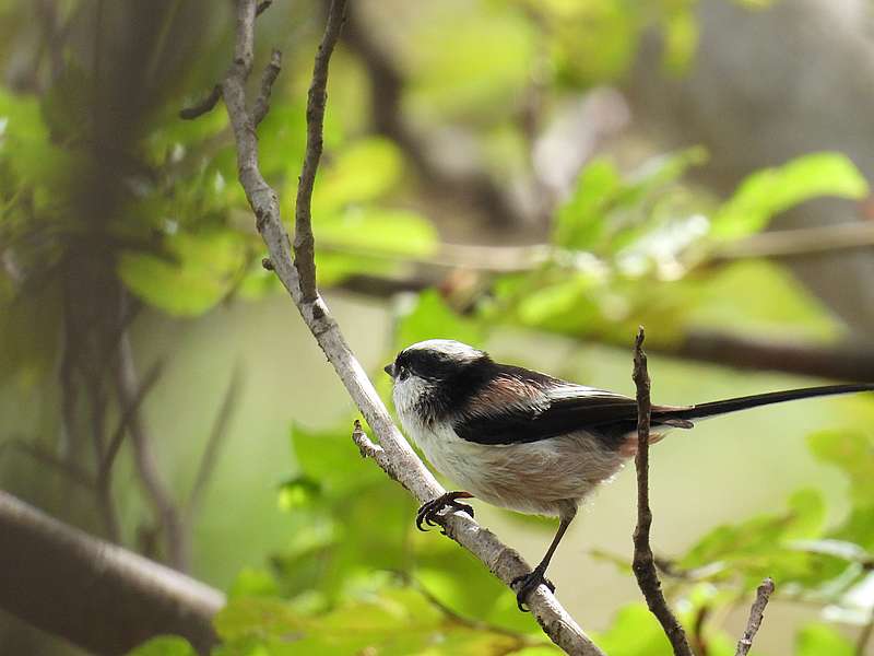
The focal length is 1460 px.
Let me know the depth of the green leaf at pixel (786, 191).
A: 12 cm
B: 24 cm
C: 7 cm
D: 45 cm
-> D
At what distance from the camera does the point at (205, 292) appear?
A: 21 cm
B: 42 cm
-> B
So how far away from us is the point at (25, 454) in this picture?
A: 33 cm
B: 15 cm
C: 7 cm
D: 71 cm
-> A
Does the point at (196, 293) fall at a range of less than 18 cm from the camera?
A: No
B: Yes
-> A
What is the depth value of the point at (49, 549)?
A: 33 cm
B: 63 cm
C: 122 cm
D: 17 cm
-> A
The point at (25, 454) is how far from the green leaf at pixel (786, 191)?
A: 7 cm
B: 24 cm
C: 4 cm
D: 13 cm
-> B
